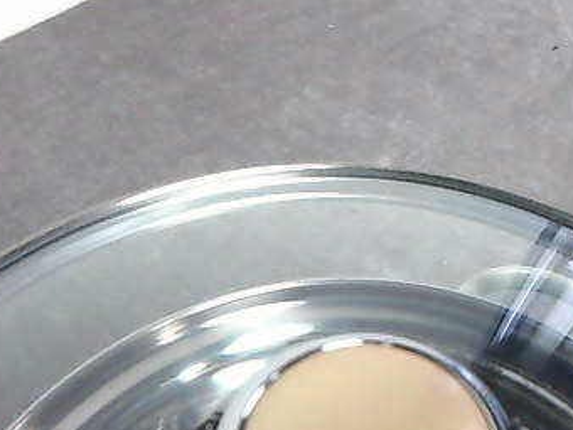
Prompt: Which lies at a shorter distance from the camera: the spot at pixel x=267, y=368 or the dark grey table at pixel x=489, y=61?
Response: The spot at pixel x=267, y=368.

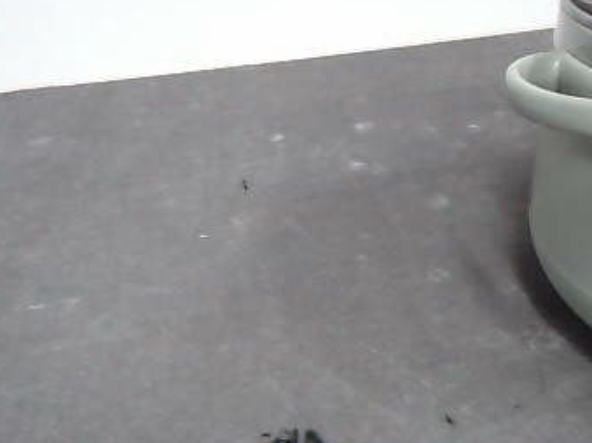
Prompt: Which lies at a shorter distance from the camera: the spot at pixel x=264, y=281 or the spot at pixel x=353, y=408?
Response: The spot at pixel x=353, y=408.

